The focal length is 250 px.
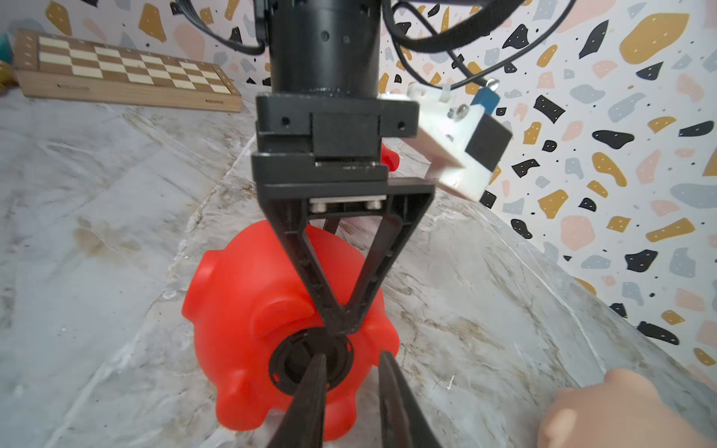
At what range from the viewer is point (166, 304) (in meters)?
0.189

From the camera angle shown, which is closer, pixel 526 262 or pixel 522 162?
pixel 526 262

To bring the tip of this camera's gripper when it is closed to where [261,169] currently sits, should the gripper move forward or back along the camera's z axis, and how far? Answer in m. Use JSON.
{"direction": "back", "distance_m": 0.018}

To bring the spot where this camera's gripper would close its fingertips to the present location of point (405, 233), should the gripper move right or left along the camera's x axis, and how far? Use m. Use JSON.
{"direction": "right", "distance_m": 0.021}

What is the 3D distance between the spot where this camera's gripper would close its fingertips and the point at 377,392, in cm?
13.0

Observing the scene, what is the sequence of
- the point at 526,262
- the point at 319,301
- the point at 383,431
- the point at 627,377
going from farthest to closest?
the point at 526,262 → the point at 627,377 → the point at 319,301 → the point at 383,431

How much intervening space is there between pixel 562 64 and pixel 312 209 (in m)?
0.588

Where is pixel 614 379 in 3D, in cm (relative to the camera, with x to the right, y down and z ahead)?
(20.2, 11.3, 19.4)

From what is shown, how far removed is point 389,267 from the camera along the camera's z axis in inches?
4.43

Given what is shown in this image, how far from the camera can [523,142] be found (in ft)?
1.673

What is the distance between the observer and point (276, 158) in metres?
0.078

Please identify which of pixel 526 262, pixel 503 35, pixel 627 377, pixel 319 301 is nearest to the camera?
pixel 319 301

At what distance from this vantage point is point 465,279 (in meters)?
0.344

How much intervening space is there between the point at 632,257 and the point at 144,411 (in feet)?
2.193

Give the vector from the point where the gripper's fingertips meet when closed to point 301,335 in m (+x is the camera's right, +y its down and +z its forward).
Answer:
(-0.026, 0.001, 0.027)

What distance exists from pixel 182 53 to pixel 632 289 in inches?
37.41

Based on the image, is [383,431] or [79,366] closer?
[383,431]

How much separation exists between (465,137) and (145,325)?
9.42 inches

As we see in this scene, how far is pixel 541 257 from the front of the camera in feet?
1.561

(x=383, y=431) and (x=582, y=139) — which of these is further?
(x=582, y=139)

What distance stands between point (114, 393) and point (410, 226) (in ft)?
0.631

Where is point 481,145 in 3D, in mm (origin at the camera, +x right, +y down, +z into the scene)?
(75, -42, 147)

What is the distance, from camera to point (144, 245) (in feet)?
0.703

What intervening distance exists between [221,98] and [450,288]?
1.441ft

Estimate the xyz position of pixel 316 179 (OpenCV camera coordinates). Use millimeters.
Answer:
(-12, -13, 82)

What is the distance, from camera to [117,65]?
34.6 cm

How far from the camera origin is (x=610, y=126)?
423mm
